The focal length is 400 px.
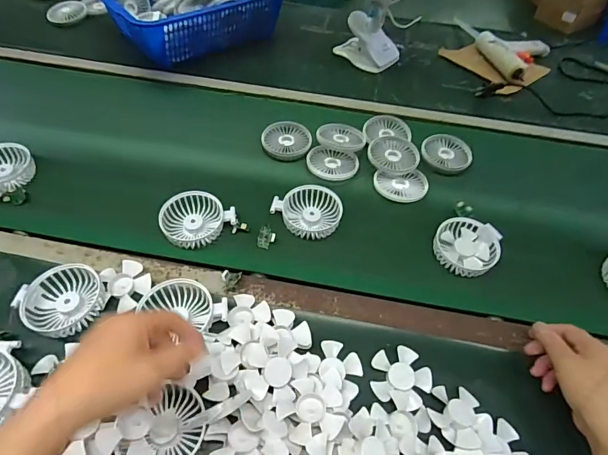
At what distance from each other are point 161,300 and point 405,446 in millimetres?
329

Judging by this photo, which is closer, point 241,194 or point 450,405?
point 450,405

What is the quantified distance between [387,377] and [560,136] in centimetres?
66.1

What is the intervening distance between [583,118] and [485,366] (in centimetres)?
63.6

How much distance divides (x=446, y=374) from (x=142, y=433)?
1.128 ft

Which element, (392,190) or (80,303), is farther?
(392,190)

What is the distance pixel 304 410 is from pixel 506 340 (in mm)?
276

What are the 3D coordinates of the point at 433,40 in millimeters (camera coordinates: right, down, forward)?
(332, -479, 1016)

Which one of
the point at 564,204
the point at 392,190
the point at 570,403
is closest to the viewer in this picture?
the point at 570,403

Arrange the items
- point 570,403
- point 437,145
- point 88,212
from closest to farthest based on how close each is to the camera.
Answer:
point 570,403 → point 88,212 → point 437,145

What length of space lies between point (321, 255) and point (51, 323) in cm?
35.7

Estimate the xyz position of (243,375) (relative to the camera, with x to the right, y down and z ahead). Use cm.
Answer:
(-6.8, 16.6, 44.3)

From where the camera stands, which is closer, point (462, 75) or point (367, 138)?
point (367, 138)

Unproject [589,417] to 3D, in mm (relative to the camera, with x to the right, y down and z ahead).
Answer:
(288, 192, 401)

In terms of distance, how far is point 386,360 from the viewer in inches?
19.01

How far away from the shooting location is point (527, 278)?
93.0 centimetres

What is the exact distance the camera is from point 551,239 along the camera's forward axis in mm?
878

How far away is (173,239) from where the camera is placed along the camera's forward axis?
1.865 ft

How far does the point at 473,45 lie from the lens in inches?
38.97

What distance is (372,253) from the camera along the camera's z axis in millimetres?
606

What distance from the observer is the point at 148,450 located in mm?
395

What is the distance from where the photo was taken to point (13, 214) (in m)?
0.602

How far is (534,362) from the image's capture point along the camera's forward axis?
48.3cm
